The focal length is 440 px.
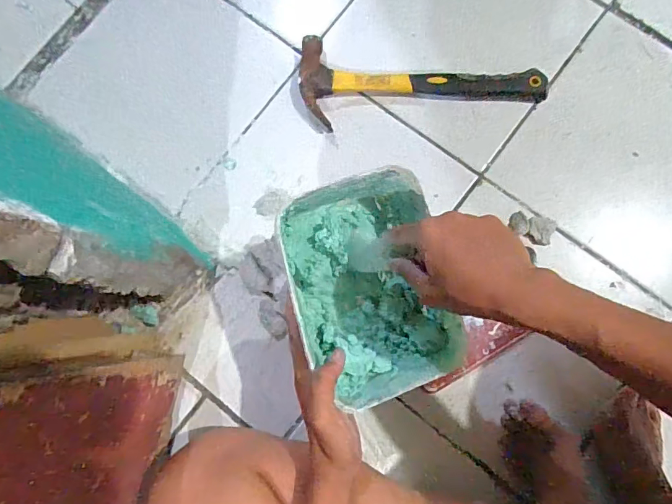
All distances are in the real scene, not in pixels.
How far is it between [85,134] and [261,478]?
1.767 ft

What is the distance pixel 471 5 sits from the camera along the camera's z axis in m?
0.60

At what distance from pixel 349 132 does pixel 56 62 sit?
45.6 cm

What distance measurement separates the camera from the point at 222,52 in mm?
651

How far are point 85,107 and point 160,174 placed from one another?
0.16m

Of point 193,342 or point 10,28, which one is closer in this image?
point 193,342

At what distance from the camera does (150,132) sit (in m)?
0.66

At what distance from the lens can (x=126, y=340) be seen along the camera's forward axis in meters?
0.48

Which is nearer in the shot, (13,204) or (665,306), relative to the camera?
(13,204)

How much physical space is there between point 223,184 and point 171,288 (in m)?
0.18

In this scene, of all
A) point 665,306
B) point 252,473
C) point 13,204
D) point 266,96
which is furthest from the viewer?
point 266,96

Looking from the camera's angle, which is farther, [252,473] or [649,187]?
[649,187]

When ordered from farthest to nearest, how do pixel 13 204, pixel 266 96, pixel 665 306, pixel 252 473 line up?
pixel 266 96
pixel 665 306
pixel 252 473
pixel 13 204

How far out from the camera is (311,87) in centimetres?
60.6

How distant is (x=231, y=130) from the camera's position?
62.9 cm

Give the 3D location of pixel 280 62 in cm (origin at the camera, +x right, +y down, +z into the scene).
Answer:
(-7.7, -27.0, 63.4)

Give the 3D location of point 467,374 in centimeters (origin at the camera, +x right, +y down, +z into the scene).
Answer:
(16.5, 15.3, 54.0)

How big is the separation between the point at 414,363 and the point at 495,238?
0.17 meters

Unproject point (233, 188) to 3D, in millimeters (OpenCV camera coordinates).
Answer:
(-140, -87, 619)

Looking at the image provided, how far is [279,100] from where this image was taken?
0.63m

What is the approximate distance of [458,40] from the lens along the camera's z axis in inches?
23.48

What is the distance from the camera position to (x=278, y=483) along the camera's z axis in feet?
1.29

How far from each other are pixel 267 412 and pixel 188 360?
0.11 m
